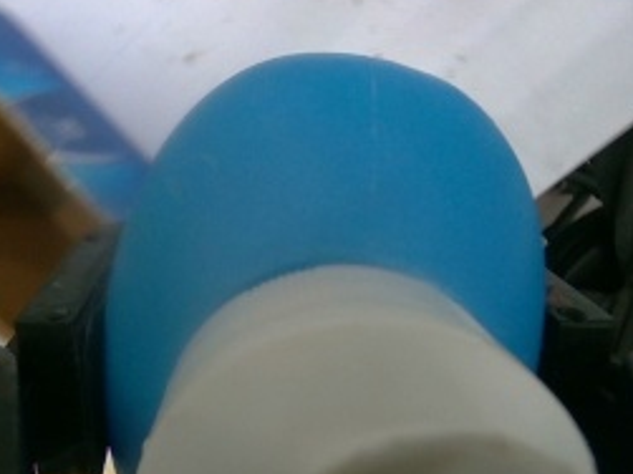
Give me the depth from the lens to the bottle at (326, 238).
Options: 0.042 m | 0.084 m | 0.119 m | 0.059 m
0.084 m
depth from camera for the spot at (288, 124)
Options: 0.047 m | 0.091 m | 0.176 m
0.091 m
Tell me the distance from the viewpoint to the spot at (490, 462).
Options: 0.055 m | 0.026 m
0.055 m
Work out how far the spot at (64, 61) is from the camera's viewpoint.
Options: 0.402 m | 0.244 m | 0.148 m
0.402 m
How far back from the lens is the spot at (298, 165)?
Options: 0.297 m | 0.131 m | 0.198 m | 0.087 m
0.087 m
